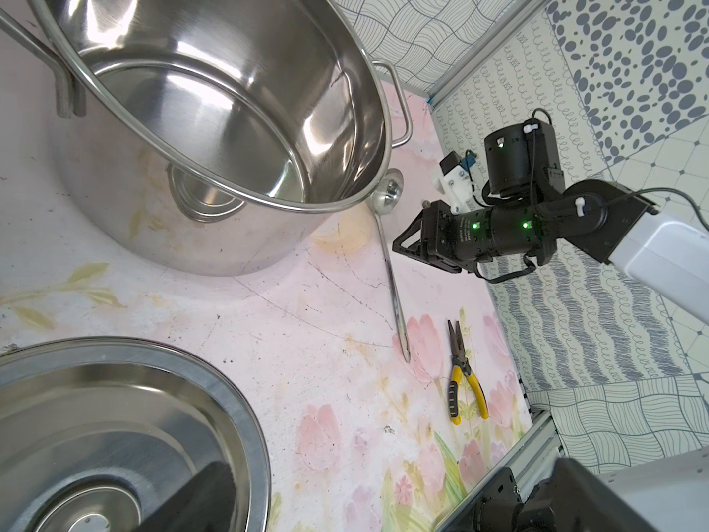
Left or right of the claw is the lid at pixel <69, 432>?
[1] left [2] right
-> 1
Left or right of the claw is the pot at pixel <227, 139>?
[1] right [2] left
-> 2
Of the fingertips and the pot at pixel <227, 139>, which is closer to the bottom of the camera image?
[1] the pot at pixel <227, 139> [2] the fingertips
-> 2
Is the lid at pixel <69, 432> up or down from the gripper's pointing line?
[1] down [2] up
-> 1
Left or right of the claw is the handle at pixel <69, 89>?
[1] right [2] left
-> 2
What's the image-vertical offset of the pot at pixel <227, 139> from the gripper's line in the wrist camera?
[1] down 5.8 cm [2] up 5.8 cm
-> 2
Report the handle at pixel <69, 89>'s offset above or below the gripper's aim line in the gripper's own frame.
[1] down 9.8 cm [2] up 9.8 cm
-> 2
